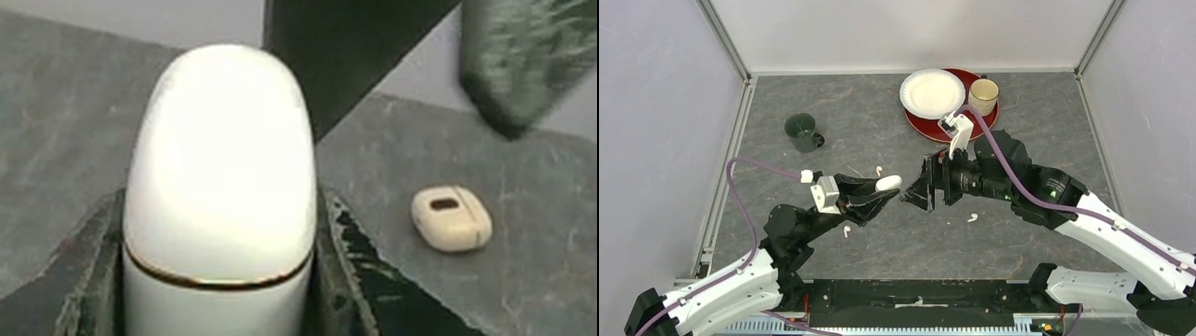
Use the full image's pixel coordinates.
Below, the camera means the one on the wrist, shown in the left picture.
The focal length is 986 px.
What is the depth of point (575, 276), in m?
0.611
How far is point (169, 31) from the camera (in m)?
0.931
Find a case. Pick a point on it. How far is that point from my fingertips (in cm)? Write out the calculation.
Where the fingertips would meet: pixel (223, 215), depth ≈ 14.9 cm
Case: pixel (216, 241), depth ≈ 10.9 cm
Ahead = object depth - fingertip depth = 10.9 - 14.9 = -4.0 cm
Right of the fingertips ≈ 0.0 cm
Down from the fingertips ≈ -0.2 cm
Total distance = √(ahead² + right² + down²) = √((-4.0)² + 0.0² + (-0.2)²) = 4.0 cm
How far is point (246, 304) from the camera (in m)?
0.111
